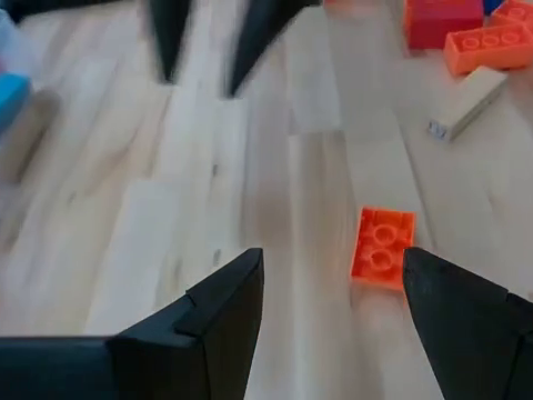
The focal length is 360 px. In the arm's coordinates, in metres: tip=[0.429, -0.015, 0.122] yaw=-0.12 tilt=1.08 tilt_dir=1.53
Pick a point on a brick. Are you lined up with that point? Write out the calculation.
Brick: at (384, 247)
Where the gripper would land if lowered vertically: (350, 371)
Gap right in the image ≈ 0.026 m
Gap up in the image ≈ 0.061 m
Image right, in the arm's axes = (cos(yaw), sin(yaw)) = (cos(-0.12), sin(-0.12)) = (0.993, -0.120)
Image up, in the arm's axes = (-sin(yaw), cos(yaw)) = (0.120, 0.993)
Move = gap right × image right + gap up × image up = 0.026 × (0.993, -0.120) + 0.061 × (0.120, 0.993) = (0.033, 0.057) m
Target = tip + move = (0.429, -0.015) + (0.033, 0.057) = (0.462, 0.042) m
Distance to move = √(0.033² + 0.057²) = 0.066 m
Lined up (within 0.02 m)? 0.066 ≥ 0.02, so no
